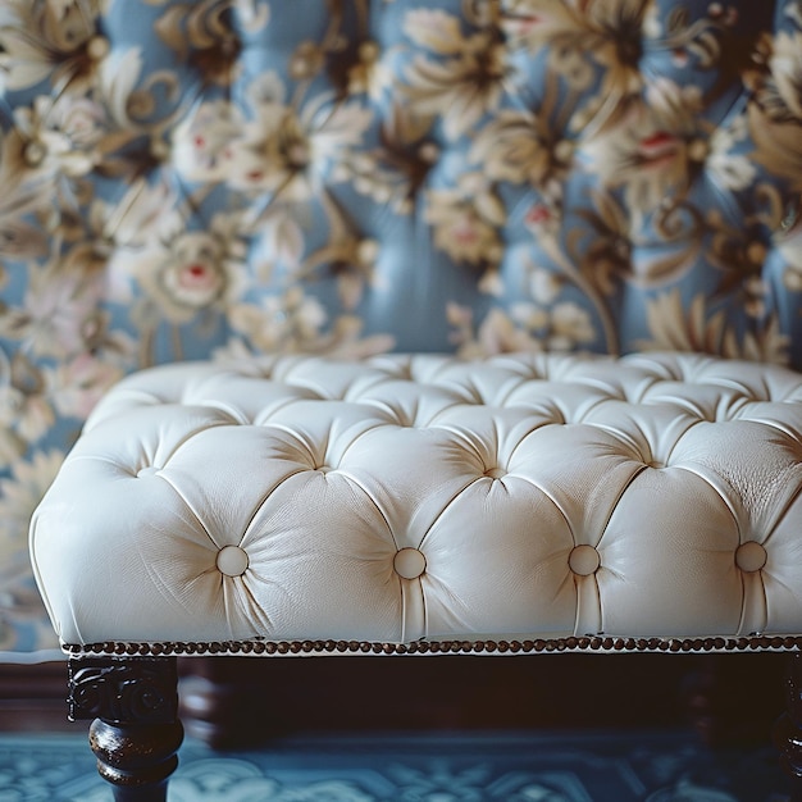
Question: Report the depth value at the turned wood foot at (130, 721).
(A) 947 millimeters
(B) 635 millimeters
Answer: A

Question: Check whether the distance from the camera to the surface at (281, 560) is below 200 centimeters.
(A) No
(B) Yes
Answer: B

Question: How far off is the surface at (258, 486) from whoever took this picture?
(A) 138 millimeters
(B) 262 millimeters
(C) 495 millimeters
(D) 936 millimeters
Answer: D

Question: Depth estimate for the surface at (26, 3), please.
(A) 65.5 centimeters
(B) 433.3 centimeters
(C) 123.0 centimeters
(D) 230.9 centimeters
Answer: C

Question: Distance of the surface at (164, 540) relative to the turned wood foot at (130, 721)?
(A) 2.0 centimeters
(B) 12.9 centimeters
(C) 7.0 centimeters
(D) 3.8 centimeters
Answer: B

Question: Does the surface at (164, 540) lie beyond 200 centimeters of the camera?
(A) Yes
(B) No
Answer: B

